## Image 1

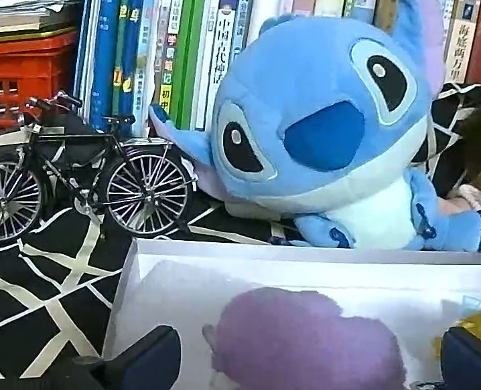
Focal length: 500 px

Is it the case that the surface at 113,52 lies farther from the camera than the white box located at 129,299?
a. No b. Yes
b. Yes
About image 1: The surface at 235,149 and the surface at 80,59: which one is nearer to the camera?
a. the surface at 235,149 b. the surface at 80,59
a. the surface at 235,149
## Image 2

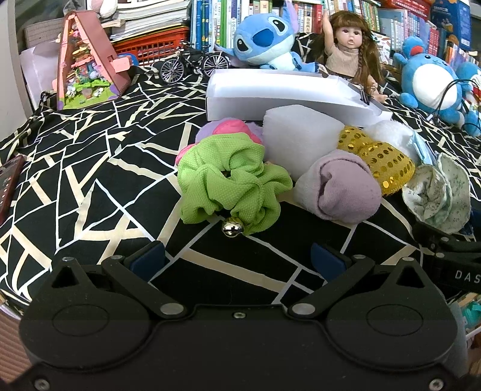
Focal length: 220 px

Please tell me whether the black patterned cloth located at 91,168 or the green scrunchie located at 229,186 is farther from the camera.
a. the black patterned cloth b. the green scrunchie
a. the black patterned cloth
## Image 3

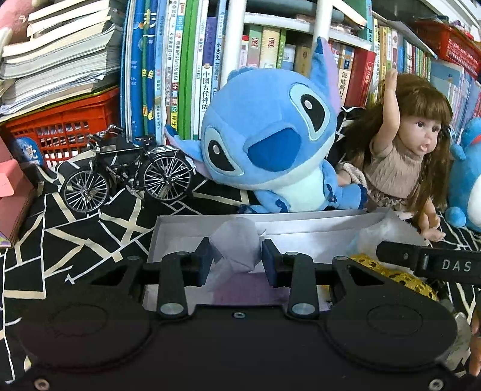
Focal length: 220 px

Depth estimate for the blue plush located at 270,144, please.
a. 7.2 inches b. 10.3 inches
a. 7.2 inches
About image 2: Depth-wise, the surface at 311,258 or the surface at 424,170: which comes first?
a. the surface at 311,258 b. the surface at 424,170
a. the surface at 311,258
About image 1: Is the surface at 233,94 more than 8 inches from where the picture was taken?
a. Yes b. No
a. Yes
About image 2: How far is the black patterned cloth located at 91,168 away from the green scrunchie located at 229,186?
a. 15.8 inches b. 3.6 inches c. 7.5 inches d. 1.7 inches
c. 7.5 inches
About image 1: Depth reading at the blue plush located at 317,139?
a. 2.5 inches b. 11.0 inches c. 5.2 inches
b. 11.0 inches
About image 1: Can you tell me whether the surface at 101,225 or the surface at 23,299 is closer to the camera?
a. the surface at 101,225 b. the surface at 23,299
b. the surface at 23,299
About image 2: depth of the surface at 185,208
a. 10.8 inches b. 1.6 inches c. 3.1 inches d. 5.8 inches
d. 5.8 inches
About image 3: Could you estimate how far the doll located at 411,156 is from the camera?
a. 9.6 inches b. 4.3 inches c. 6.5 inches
a. 9.6 inches
